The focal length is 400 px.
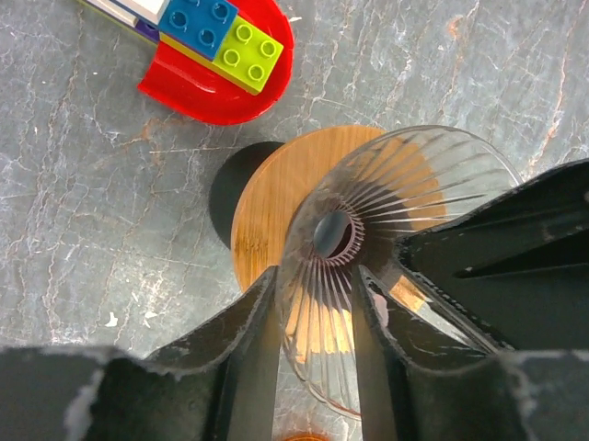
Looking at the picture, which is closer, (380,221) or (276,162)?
(276,162)

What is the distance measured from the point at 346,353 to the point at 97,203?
0.198m

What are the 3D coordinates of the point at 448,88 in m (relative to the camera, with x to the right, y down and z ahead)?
(0.132, -0.113, 0.333)

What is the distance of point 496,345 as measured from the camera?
10.5 cm

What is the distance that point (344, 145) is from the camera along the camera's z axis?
16.0 centimetres

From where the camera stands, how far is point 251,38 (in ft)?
0.766

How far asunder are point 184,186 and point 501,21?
0.304 meters

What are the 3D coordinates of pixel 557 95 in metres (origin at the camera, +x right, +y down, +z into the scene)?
(0.255, -0.122, 0.368)

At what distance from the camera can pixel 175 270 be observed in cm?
29.4

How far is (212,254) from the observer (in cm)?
30.0

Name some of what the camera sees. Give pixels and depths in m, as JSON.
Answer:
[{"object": "Lego toy", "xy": [214, 43], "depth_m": 0.222}]

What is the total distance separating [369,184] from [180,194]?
163 millimetres

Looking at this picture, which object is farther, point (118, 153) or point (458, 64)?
point (458, 64)

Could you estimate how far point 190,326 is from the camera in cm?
30.5

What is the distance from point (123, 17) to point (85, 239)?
141 millimetres

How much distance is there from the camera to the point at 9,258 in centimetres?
26.4

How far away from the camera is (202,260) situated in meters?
0.299

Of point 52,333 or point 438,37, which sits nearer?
point 52,333
